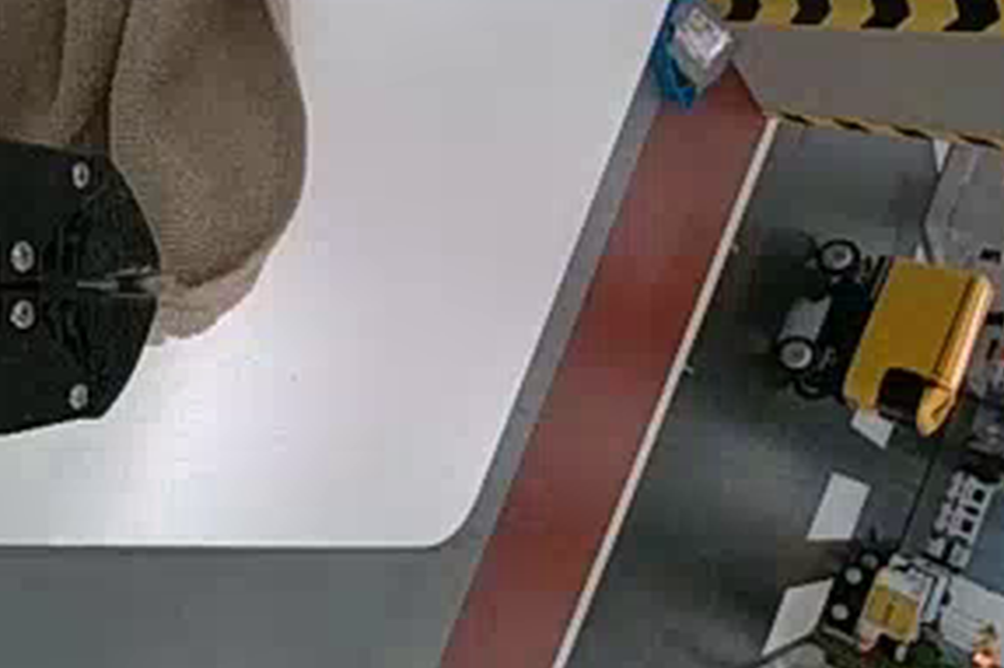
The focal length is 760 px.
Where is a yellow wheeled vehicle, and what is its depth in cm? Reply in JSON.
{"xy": [876, 347], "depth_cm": 351.4}
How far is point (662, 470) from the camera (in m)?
3.13
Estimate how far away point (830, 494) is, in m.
5.97
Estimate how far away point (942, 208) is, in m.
5.79
